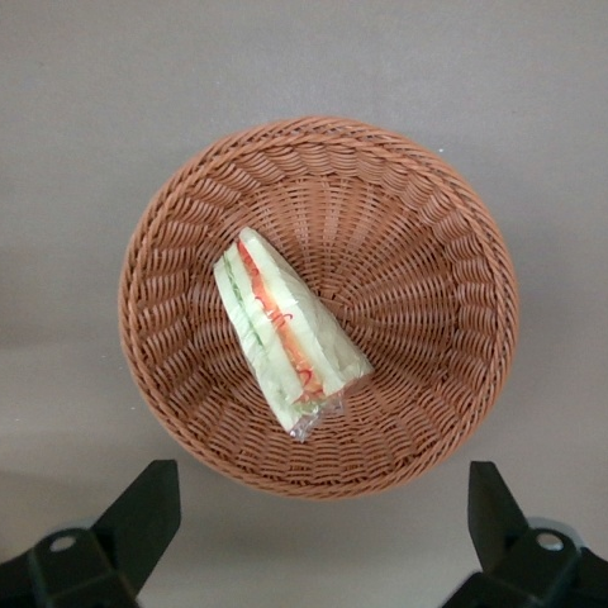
The physical width of the basket at pixel [462, 228] comes out to 29.0cm.
The scene depth at the basket at pixel [462, 228] is 35.1cm.
